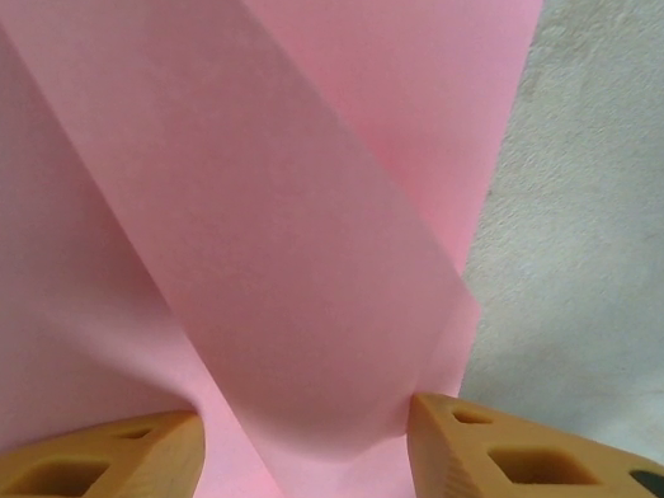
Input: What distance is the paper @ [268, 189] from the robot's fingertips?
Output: 4.7 cm
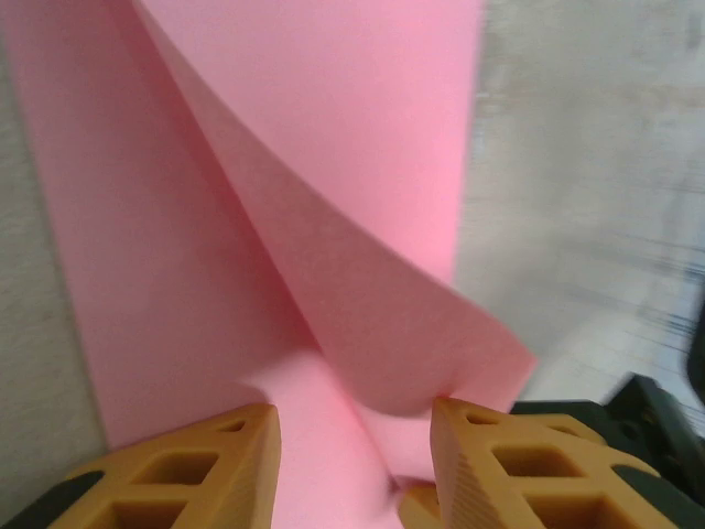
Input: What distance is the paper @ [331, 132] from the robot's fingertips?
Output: 6.1 cm
